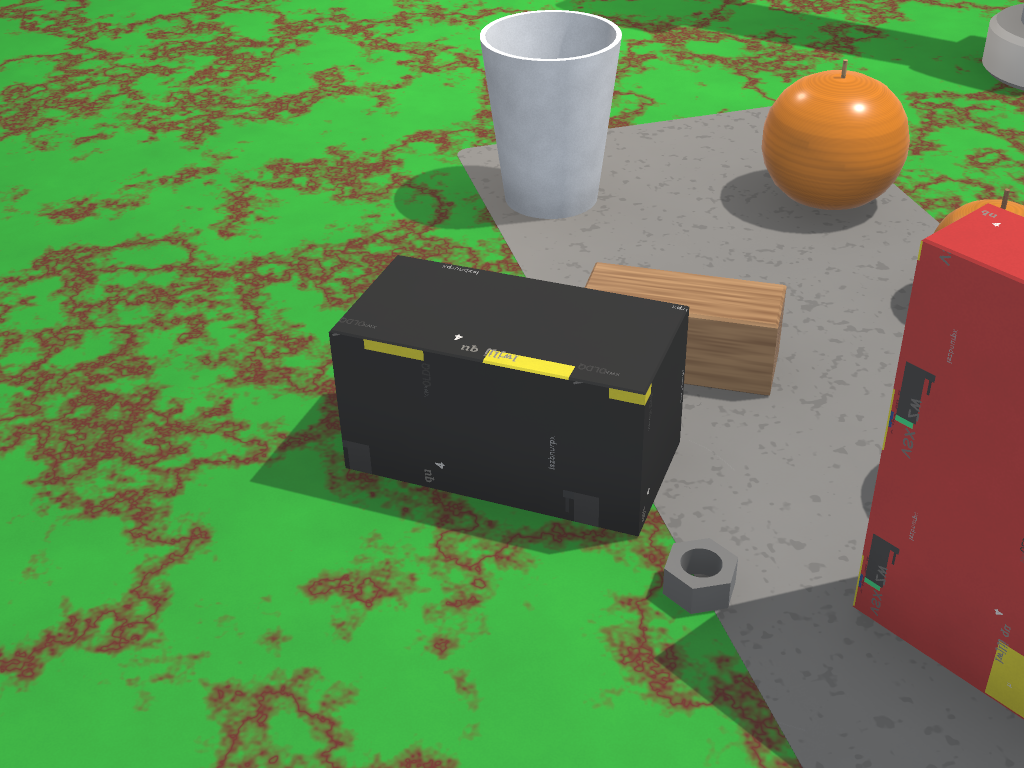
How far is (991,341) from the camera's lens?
393 millimetres

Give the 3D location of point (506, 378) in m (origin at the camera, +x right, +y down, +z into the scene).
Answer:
(-0.002, -0.002, 0.504)

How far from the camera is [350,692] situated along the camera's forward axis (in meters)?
0.46

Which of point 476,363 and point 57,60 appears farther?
point 57,60

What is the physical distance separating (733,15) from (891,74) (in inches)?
6.26

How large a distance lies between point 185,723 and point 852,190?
46.3 cm

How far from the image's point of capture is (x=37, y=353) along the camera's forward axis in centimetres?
64.7

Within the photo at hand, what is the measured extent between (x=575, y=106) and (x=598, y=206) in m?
0.08

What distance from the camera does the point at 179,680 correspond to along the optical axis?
1.538 ft

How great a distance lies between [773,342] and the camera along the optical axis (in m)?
0.58

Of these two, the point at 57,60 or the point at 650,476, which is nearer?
the point at 650,476

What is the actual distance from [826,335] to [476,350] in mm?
219

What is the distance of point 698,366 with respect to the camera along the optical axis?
0.60 meters

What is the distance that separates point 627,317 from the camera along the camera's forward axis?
527 mm

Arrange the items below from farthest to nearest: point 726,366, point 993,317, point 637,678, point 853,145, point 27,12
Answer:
point 27,12 > point 853,145 > point 726,366 > point 637,678 > point 993,317

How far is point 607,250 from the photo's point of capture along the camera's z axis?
0.72 meters

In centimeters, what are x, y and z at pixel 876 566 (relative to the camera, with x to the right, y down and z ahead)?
(13.4, 6.7, 47.1)
